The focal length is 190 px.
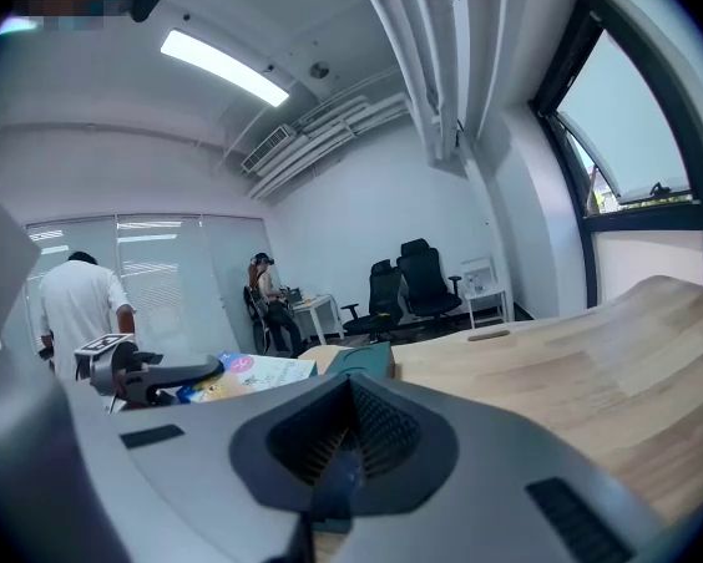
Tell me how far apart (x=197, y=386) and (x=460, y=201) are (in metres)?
2.574

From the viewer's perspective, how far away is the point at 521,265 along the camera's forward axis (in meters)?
1.479

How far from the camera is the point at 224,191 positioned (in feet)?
8.200

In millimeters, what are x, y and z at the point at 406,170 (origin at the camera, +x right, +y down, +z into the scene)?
(716, -1442, 2175)

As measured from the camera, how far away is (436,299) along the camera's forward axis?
1.966m

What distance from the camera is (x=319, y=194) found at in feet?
9.108

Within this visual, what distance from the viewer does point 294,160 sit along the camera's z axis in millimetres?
2335

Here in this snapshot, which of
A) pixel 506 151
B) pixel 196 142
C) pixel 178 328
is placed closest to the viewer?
pixel 506 151

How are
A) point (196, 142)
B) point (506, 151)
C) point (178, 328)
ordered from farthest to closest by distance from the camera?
point (196, 142) → point (178, 328) → point (506, 151)

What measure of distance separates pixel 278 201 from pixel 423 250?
2.640 meters

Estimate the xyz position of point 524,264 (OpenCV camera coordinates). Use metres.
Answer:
(1.632, -0.160, 1.411)

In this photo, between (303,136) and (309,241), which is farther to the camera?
(309,241)

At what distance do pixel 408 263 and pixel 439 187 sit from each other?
3.372 feet

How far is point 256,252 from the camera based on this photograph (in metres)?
2.885

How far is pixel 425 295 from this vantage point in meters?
2.140

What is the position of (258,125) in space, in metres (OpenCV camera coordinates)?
(-1.379, -2.331, 2.152)

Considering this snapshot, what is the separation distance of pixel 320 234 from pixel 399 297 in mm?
1547

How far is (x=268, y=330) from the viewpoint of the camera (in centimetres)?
230.9

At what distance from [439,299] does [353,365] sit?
180.6 centimetres

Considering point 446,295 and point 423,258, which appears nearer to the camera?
point 446,295

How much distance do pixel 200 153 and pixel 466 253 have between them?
4.102 metres

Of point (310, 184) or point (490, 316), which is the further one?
point (310, 184)

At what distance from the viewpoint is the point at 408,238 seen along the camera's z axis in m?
2.320
